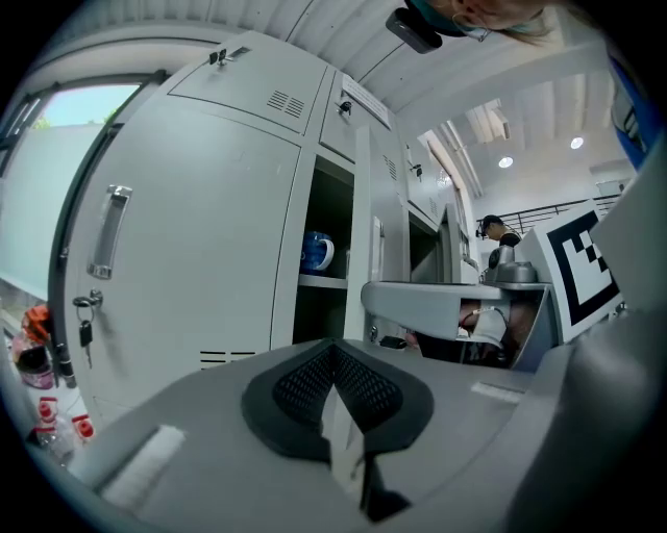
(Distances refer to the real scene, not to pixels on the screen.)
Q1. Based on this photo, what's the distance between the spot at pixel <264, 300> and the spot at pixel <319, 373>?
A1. About 13.0cm apart.

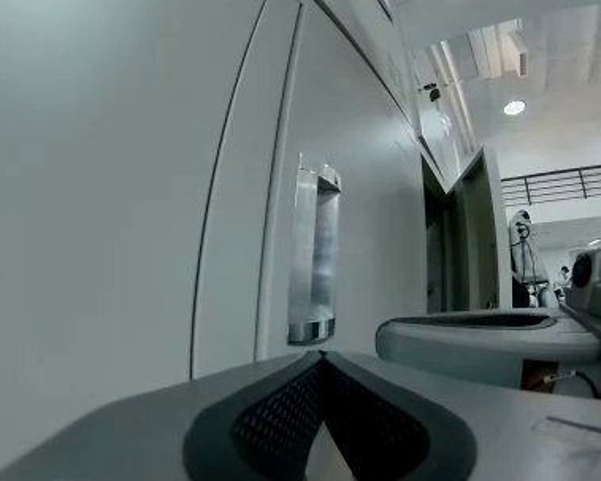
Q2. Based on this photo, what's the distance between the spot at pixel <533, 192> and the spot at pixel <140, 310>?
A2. About 573.1cm apart.

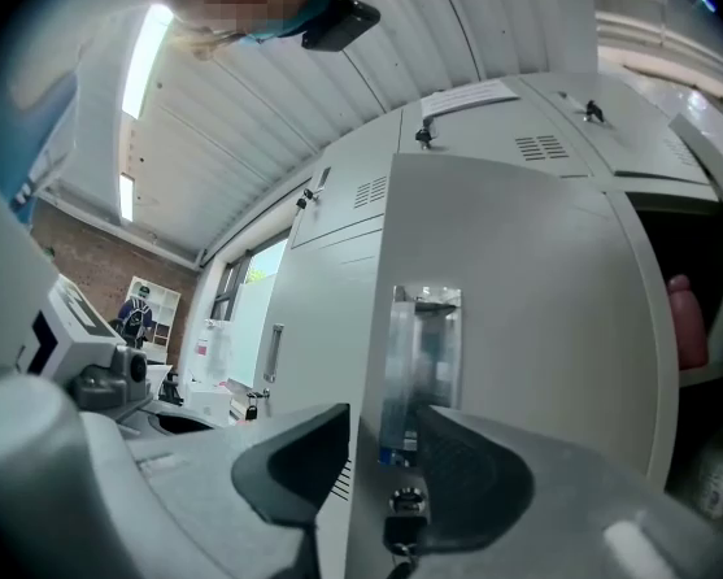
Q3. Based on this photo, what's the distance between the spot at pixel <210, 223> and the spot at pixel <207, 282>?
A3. About 116.7cm apart.

